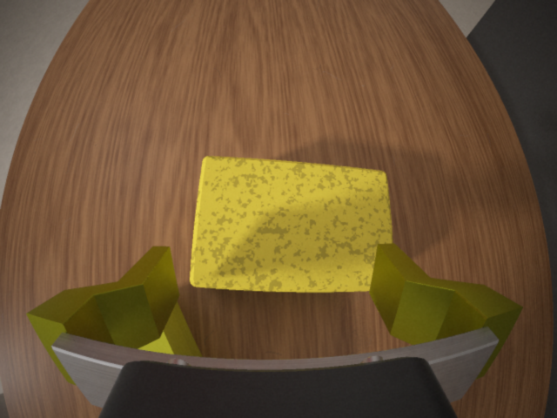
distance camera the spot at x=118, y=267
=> Maybe 0.142 m.
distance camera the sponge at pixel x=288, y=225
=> Maybe 0.122 m.
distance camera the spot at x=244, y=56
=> Maybe 0.198 m.
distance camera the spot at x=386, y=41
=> Maybe 0.230 m.
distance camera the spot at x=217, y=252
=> Maybe 0.114 m.
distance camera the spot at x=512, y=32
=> Maybe 0.328 m.
